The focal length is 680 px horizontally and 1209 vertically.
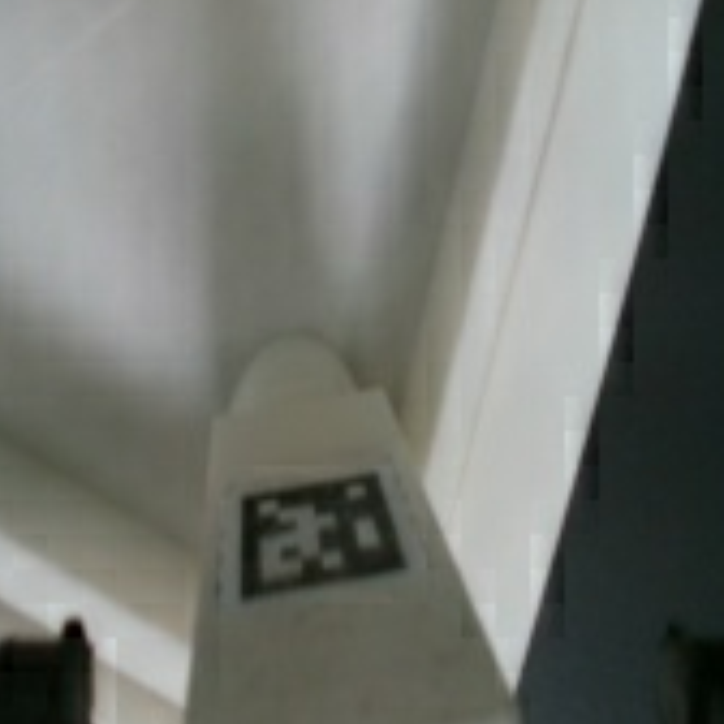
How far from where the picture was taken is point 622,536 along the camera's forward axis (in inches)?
6.44

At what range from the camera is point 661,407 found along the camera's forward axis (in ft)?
0.528

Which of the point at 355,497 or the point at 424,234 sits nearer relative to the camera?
the point at 355,497

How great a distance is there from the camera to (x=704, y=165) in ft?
0.510

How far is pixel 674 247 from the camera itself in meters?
0.157

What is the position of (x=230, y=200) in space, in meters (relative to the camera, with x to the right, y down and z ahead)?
(-0.027, -0.019, 0.139)

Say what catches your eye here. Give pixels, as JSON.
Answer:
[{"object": "upright leg", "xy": [329, 579]}]

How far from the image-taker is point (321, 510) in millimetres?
95

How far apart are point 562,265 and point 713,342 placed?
5.7 centimetres

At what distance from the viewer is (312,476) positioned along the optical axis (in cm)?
10.2

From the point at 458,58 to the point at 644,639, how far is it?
0.090 meters

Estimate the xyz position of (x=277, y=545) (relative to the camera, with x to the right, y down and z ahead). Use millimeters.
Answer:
(-11, 13, 89)

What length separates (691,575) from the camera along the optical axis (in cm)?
16.7

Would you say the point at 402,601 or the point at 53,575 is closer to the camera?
the point at 402,601

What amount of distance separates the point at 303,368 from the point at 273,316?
1.0 centimetres

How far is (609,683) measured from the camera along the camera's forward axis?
168 millimetres

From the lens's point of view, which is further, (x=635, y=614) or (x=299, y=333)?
(x=635, y=614)

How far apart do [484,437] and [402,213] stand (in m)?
0.034
